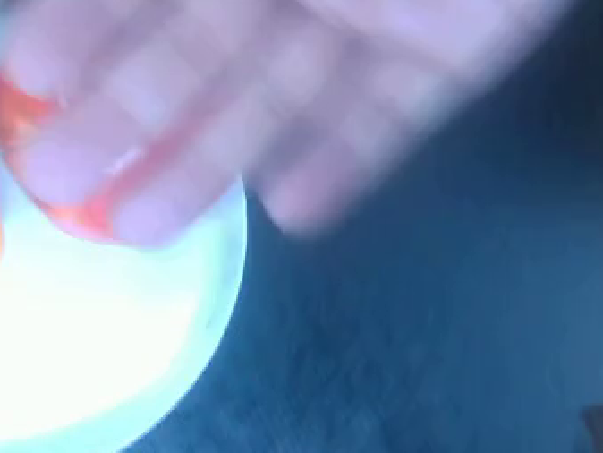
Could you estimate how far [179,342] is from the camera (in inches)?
16.51

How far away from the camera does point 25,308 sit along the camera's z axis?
40.0 centimetres

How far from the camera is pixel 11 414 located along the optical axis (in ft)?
1.307

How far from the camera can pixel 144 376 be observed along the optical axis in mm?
415

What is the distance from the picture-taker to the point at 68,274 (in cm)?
40.5

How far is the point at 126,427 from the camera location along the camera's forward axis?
41.0 centimetres

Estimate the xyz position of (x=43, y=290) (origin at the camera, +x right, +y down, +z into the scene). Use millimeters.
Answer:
(-92, 24, 402)

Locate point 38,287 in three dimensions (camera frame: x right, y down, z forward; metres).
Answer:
(-0.094, 0.022, 0.401)

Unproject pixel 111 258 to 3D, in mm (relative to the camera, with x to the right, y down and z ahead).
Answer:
(-70, 12, 410)

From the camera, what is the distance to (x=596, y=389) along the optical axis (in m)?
0.505

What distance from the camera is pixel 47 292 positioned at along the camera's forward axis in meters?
0.402

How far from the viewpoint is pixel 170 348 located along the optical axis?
0.419m
